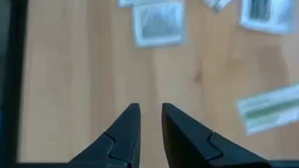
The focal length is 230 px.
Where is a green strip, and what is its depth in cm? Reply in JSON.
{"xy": [286, 106], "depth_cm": 22.3}
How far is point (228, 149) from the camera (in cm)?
6.4
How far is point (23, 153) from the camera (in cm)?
22.0
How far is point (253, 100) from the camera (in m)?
0.23
